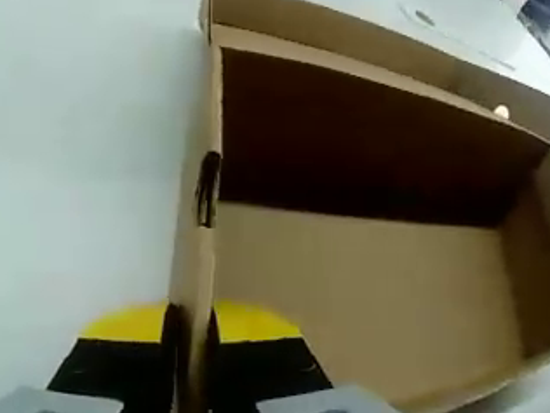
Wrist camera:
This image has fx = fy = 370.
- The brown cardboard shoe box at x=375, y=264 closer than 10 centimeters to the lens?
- No.
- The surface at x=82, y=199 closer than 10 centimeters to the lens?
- No.
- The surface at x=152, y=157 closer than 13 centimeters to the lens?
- No.
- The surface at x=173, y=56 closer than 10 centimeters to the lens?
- No.
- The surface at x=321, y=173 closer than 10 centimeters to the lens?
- No.
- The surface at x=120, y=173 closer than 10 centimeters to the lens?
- No.
